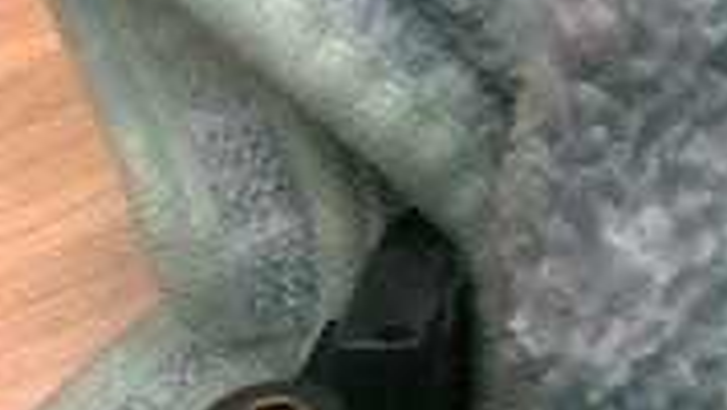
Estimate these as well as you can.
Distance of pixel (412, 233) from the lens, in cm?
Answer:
10.1 centimeters
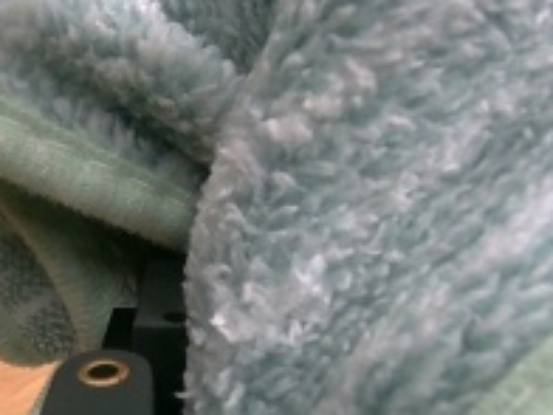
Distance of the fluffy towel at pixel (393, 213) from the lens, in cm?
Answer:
6.6 centimeters
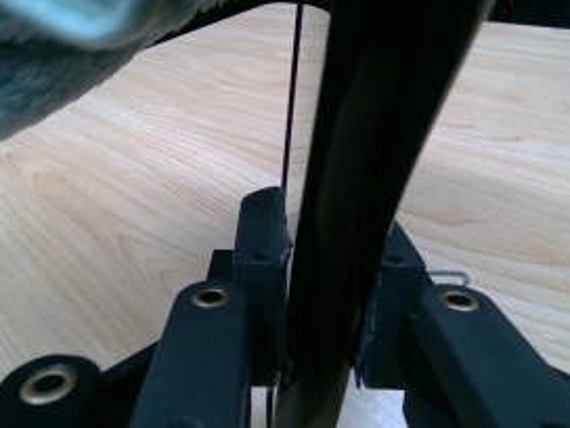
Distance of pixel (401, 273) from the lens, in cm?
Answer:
7.9 centimeters
